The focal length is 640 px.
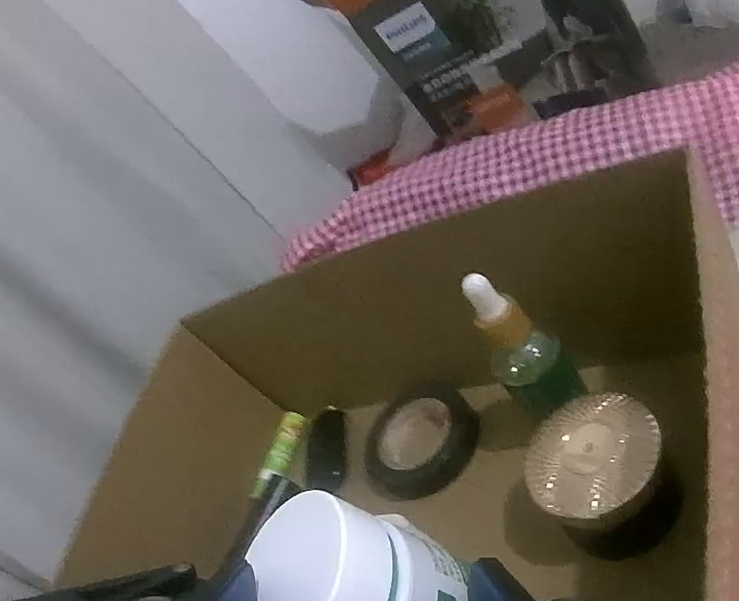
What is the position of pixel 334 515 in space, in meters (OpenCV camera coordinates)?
(-0.007, 0.046, 0.131)

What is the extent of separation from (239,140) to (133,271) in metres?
0.395

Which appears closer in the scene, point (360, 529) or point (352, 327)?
point (360, 529)

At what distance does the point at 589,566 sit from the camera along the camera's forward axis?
0.759ft

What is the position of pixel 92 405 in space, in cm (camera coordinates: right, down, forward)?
(-55.5, 19.3, 118.0)

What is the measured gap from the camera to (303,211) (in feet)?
5.113

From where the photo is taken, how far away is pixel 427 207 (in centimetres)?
47.3

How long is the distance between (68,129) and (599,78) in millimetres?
1023

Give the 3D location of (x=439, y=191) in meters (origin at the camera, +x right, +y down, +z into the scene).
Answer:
(0.051, -0.081, 0.467)

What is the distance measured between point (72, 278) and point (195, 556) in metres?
0.994

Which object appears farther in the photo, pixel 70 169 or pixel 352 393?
pixel 70 169

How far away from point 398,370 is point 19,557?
99.5 centimetres

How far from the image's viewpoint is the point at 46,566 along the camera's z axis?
1004mm

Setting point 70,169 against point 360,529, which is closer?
point 360,529

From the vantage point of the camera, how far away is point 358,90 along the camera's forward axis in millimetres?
1620

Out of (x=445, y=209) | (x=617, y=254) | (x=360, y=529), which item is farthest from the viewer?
(x=445, y=209)

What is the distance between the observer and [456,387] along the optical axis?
344 mm

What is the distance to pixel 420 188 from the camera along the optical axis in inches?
18.89

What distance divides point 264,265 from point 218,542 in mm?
1146

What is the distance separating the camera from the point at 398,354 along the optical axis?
1.112 ft

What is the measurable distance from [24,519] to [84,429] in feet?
0.724

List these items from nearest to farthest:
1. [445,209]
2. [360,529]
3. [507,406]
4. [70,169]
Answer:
1. [360,529]
2. [507,406]
3. [445,209]
4. [70,169]

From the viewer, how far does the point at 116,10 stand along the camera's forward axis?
1.208 m
